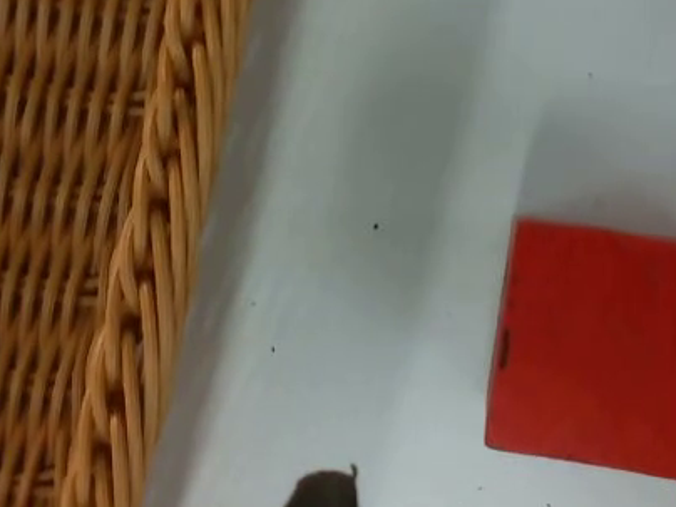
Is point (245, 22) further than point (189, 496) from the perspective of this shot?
No

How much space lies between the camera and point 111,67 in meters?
0.26

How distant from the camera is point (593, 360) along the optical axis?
20.6 centimetres

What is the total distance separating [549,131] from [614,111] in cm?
1.7

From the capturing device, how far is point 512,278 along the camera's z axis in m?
0.21

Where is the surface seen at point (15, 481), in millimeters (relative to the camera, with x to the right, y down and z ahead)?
(-82, 58, 268)

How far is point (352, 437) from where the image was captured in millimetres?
267

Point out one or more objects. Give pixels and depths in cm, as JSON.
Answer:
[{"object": "red cube", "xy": [619, 348], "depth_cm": 20.6}]

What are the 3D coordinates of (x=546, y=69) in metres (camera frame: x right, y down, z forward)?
(0.052, -0.046, 0.255)

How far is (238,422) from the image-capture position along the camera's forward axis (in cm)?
27.1

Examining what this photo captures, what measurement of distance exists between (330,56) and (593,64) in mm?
67

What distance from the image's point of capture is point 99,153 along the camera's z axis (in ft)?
0.86

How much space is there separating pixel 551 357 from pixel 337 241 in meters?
0.08

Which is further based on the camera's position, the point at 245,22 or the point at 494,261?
the point at 494,261

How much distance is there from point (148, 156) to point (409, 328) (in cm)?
9.0

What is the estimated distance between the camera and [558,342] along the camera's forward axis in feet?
0.68

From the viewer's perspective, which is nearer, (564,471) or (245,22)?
(245,22)

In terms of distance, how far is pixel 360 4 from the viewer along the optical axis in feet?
0.86
